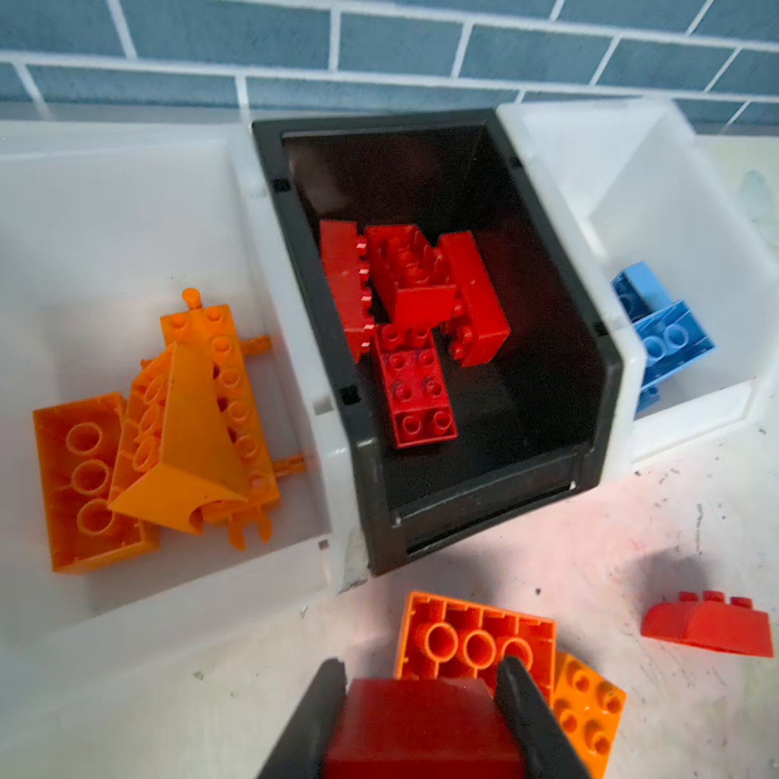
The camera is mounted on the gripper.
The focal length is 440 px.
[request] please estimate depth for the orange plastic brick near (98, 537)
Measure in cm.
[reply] Roughly 17.2 cm from the viewpoint.
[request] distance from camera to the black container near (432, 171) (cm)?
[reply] It's about 22.9 cm away.
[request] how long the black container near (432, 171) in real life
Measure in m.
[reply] close to 0.182 m
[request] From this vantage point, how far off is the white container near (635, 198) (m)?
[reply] Approximately 0.282 m.
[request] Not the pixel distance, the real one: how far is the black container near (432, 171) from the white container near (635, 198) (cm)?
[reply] That's roughly 14.4 cm.
